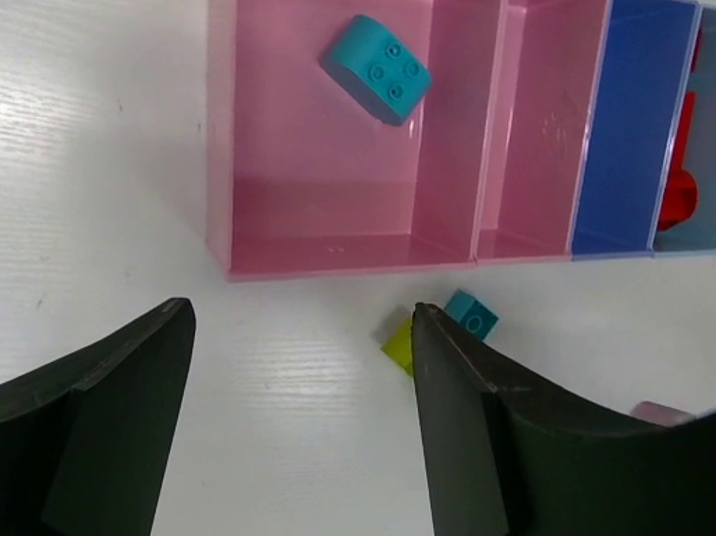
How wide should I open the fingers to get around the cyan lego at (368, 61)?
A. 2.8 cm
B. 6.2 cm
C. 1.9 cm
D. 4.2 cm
D. 4.2 cm
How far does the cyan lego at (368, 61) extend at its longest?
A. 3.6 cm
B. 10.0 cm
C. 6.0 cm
C. 6.0 cm
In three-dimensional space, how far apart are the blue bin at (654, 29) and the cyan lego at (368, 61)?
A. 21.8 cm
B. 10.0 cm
A. 21.8 cm
